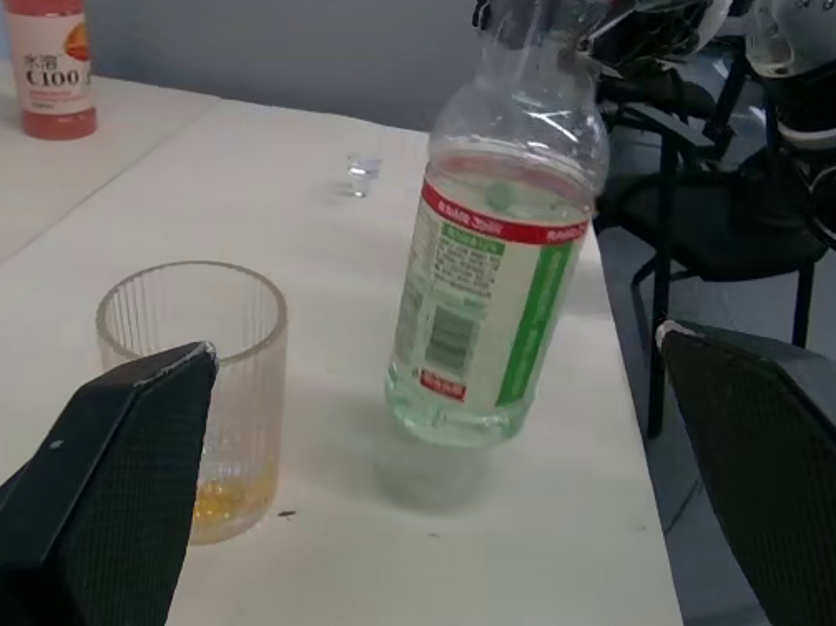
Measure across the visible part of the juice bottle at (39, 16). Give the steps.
Actual span ≈ 6.0 cm
Edges: (7, 22), (82, 10)
Span in the image = √((82 - 7)² + (22 - 10)²) = 76 px
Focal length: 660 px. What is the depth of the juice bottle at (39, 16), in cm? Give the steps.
Depth = focal length · actual span / span in the image = 660 · 6.0 / 76 = 52.1 cm
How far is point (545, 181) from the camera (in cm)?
21.9
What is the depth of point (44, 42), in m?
0.54
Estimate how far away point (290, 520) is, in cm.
27.9
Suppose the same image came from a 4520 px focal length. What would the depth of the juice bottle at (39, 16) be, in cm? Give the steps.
Depth = focal length · actual span / span in the image = 4520 · 6.0 / 76 = 356.8 cm
